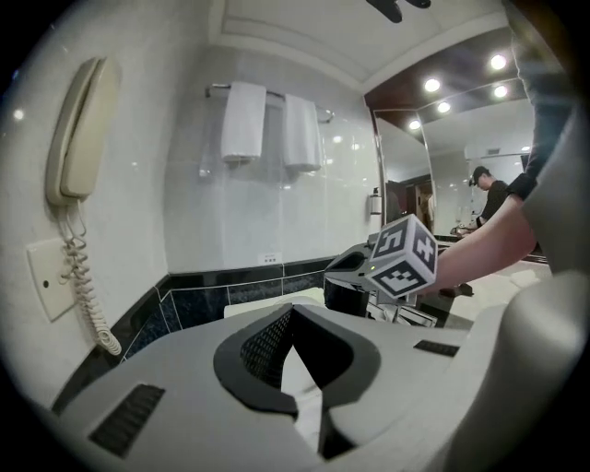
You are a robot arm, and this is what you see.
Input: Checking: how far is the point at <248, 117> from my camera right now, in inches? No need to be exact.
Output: About 16 inches from the camera.
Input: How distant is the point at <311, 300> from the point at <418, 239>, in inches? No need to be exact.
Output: It's about 15 inches.
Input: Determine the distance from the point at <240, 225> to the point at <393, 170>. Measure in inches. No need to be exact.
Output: 44 inches or so.
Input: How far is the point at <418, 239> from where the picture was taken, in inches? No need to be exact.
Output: I'd estimate 5 inches.
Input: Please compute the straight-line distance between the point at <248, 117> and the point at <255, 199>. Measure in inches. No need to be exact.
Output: About 12 inches apart.
